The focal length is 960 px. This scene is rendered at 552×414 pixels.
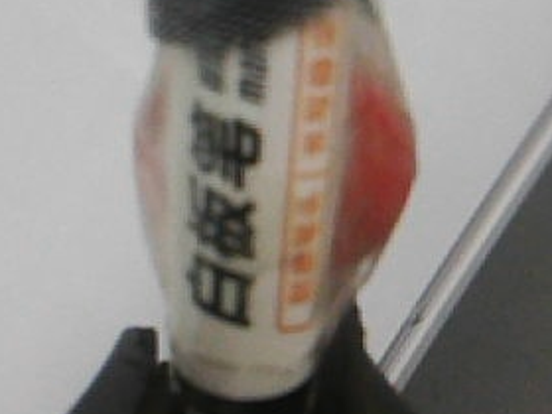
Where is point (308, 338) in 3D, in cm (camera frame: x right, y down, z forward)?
(0.3, 1.2, 9.0)

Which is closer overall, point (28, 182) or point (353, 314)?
point (353, 314)

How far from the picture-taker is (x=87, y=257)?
288 millimetres

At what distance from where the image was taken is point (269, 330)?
0.088 meters

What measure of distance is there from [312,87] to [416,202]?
285 mm

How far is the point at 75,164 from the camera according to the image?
0.277 m

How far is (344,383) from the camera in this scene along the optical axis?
9.9cm

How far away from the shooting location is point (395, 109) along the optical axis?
8.8 cm

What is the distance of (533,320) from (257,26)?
1036 millimetres

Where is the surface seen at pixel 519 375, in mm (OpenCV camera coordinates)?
(258, 178, 1045)

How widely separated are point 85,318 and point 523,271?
0.849 metres

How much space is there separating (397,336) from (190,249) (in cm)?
29.7

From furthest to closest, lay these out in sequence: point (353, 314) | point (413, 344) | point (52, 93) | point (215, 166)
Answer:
point (413, 344), point (52, 93), point (353, 314), point (215, 166)

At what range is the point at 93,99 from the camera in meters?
0.273

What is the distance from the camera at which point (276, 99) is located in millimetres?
73

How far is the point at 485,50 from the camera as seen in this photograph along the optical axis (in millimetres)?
340

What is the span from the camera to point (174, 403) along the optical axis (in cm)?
10.4

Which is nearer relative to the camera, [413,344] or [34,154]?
[34,154]

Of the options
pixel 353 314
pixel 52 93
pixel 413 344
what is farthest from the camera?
pixel 413 344

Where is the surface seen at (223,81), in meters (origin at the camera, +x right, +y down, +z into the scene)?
(-0.004, -0.010, 0.073)

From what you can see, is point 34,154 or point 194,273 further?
point 34,154

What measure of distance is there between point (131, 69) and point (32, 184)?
4.3 centimetres

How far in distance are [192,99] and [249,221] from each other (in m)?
0.012
